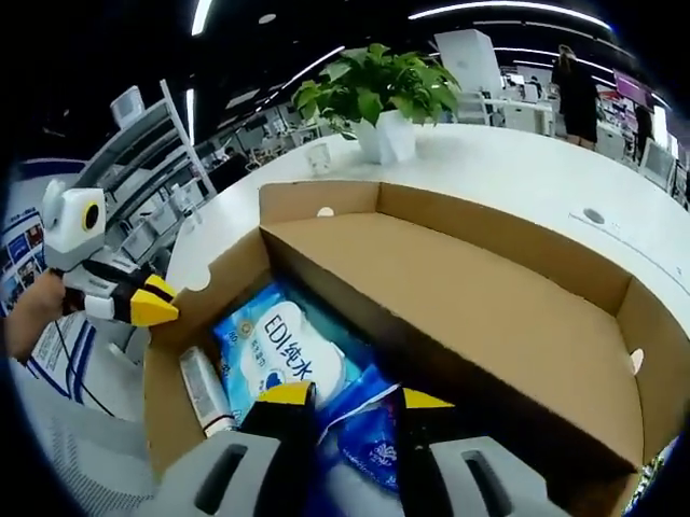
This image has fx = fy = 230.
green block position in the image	not in frame
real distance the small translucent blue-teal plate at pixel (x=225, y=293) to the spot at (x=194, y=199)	not in this picture
the shoe box at pixel (x=464, y=312) z distance from camera	87 mm
